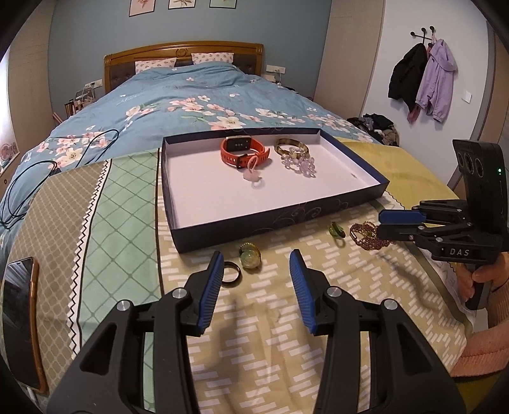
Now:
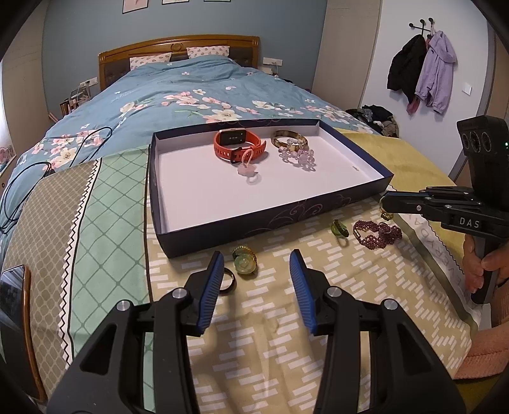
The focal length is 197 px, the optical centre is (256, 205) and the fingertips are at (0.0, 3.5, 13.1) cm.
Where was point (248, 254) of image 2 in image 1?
[253, 250]
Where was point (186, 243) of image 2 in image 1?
[196, 239]
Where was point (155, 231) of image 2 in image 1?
[169, 227]
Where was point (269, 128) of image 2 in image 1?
[273, 136]
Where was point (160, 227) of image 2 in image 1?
[172, 224]
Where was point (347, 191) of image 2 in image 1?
[344, 196]
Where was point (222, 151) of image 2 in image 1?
[228, 157]
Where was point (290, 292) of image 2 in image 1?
[291, 285]
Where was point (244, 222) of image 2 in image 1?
[250, 222]
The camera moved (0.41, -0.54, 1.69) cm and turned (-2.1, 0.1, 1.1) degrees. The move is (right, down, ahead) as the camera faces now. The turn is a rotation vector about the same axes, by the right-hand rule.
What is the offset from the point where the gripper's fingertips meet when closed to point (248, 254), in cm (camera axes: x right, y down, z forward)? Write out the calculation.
Same point in image 1: (253, 250)
Lens distortion: small
With the camera's turn undone = (253, 250) rotated by (2.1, -0.1, -1.1) degrees = (253, 243)
Parallax in y = 243 - 254 = -11 px
Pixels from centre = 243 - 205 = 38 px
Depth = (focal length × move down - pixels from centre × move ahead) / parallax = (197 × (-0.54) - 38 × 1.69) / (-11) = (-106.38 - 64.22) / (-11) = -170.6 / (-11) = 15.5 cm
Right of the camera = (x - centre x) × depth / focal length = (248 - 256) × 15.5 / 197 = -0.6 cm
Down from the camera = (y - centre y) × depth / focal length = (254 - 205) × 15.5 / 197 = 3.9 cm
From the fingertips = (right, down, depth) - fingertips = (-0.6, 3.9, 15.5) - (0.0, 3.5, 13.1) = (-0.6, 0.4, 2.4) cm
Would the fingertips close on that exact spot? no
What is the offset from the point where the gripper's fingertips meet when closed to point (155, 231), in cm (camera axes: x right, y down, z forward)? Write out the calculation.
Same point in image 1: (169, 227)
Lens distortion: too large to triangulate
Depth by eye ≈ 12.4 cm
Right of the camera ≈ -7.1 cm
Down from the camera ≈ 1.9 cm
From the fingertips = (right, down, depth) - fingertips = (-7.1, 1.9, 12.4) - (0.0, 3.5, 13.1) = (-7.1, -1.6, -0.7) cm
Would the fingertips close on that exact spot? no
